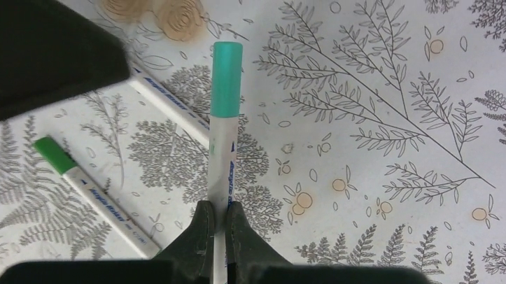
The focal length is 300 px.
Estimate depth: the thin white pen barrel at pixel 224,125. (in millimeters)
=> 129 mm.
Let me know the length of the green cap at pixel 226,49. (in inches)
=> 1.2 in.
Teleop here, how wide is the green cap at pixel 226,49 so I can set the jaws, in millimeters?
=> 12 mm.
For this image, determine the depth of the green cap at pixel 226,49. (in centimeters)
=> 12.1 cm.
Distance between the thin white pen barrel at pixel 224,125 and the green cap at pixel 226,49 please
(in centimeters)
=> 3.1 cm.
